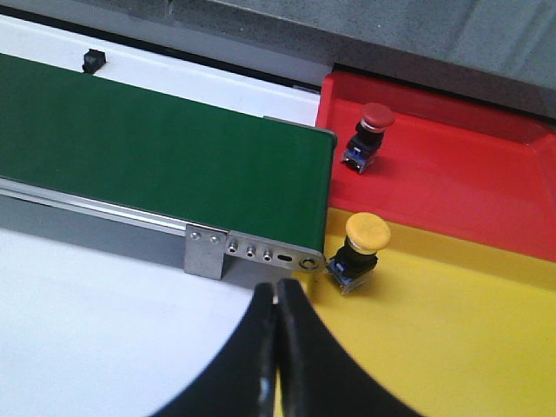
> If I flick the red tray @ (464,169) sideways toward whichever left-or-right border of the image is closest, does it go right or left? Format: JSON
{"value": "right"}
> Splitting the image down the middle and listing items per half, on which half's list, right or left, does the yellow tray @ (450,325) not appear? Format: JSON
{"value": "left"}
